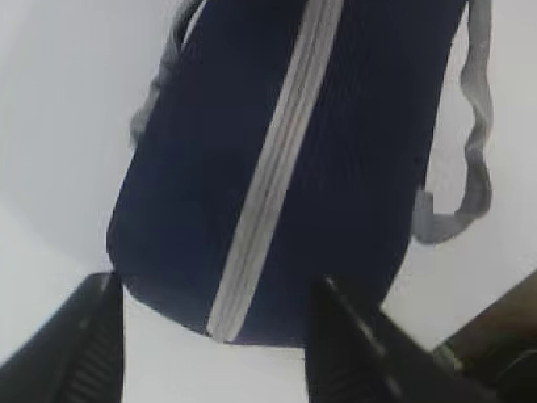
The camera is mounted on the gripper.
Must the end effector translate rightward to align with the grey webbing handle at (433, 227)?
a. No
b. Yes
=> b
How far does the TCP still need to travel forward to reach the level of the grey webbing handle at (433, 227)?
a. 10.7 centimetres
b. 19.4 centimetres
=> b
